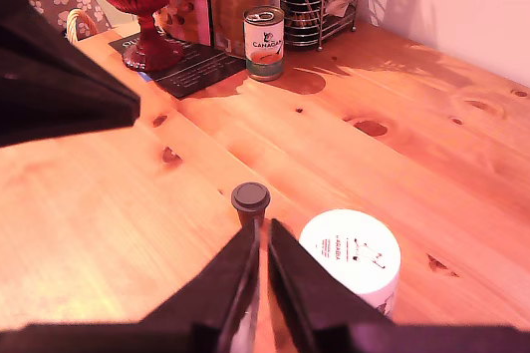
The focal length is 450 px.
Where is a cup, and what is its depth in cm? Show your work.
Pixel: (350, 242)
Edge pixels: (315, 217), (397, 281)
Size in pixels = √((397 - 315)² + (281 - 217)²) = 104 px
True size ≈ 6.9 cm
Depth = focal length · true size / size in pixels = 450 · 6.9 / 104 = 29.9 cm
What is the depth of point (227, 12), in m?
0.67
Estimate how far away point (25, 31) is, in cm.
16.8
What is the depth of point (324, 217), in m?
0.33
